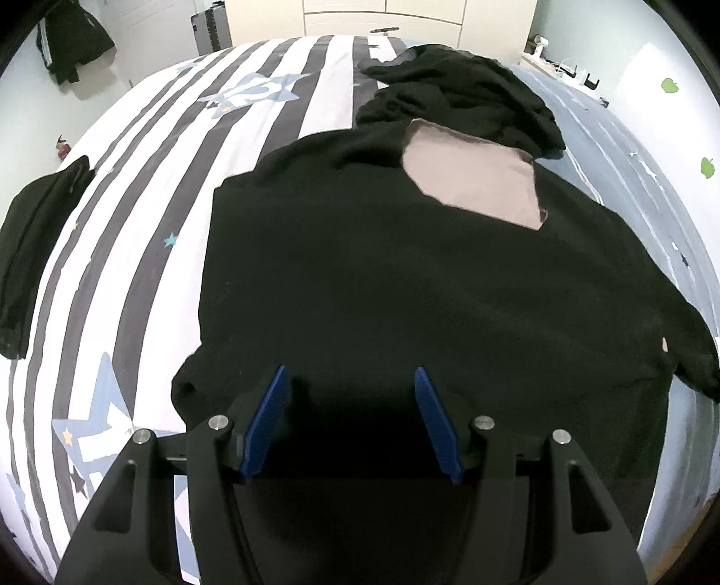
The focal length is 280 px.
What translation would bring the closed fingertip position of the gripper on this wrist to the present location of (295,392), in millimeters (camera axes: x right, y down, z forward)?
(-33, 20, 20)

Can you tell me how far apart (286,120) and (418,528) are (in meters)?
0.433

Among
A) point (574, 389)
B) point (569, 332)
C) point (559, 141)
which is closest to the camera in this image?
point (574, 389)

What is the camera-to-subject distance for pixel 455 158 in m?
0.264

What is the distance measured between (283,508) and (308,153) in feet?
0.963

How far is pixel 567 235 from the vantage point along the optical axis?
0.706 ft

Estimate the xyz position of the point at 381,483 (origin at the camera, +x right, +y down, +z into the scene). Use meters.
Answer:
(0.016, 0.104, 0.128)

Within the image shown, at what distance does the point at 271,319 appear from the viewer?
17.1 centimetres

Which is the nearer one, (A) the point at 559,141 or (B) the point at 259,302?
(B) the point at 259,302

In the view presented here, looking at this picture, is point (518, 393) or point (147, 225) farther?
point (147, 225)

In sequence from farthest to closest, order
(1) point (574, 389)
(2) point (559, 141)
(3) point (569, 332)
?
(2) point (559, 141)
(3) point (569, 332)
(1) point (574, 389)

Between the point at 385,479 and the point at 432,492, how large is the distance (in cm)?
2.9

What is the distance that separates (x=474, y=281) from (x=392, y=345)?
3.07 inches

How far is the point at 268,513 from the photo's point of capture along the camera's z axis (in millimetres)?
117

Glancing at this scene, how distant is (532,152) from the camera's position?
0.935ft

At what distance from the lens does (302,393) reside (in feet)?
0.492

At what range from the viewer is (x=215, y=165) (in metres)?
0.270

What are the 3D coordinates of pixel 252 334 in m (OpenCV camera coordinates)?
(-0.064, 0.024, 0.167)

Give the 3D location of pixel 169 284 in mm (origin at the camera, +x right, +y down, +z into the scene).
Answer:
(-159, -11, 203)

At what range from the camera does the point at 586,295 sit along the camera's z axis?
180 mm

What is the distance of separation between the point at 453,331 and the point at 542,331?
0.073 metres

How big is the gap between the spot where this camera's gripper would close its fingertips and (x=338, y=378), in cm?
2.6

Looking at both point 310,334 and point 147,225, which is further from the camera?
point 147,225

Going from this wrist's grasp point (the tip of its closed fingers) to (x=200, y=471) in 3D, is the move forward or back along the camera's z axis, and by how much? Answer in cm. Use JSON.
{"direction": "back", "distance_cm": 7.8}

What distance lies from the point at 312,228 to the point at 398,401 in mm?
135

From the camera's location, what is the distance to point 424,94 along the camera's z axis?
26.0 centimetres

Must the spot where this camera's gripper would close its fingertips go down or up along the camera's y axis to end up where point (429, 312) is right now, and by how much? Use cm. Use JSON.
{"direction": "up", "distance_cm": 2.4}
